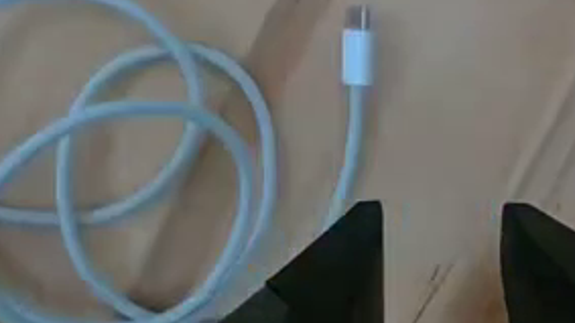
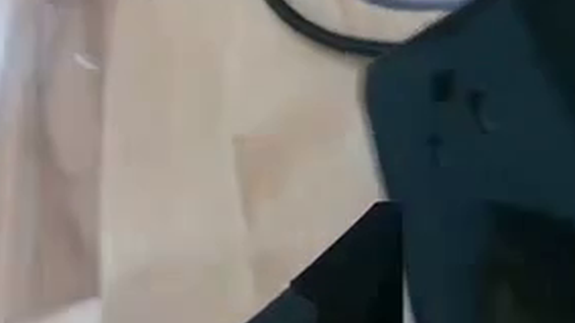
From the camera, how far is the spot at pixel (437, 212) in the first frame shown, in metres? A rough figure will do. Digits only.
0.21
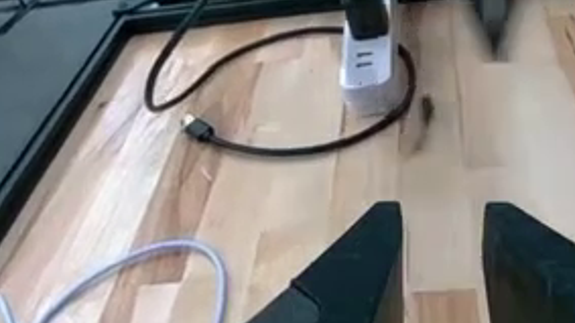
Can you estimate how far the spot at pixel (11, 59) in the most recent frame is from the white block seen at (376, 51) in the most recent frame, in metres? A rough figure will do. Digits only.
2.46
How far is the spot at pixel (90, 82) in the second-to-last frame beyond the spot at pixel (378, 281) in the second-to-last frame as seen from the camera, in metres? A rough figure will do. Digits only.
0.18
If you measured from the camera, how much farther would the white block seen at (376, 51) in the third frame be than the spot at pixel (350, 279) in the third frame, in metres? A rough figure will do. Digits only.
0.44
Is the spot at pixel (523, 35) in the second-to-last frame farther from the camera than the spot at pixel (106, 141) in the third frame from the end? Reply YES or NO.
NO.
